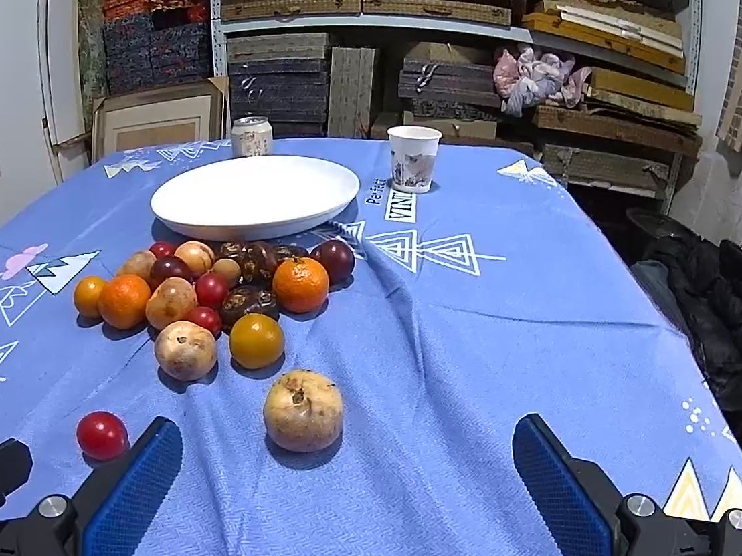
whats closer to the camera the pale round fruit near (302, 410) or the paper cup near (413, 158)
That's the pale round fruit.
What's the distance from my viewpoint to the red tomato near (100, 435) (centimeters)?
19.9 centimeters or so.
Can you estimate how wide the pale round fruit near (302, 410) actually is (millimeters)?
That'd be about 44 millimeters.
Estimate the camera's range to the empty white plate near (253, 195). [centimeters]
The camera is 53.0 centimeters from the empty white plate near (253, 195).
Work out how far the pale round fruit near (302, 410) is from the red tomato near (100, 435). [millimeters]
Around 122 millimeters, point to point.
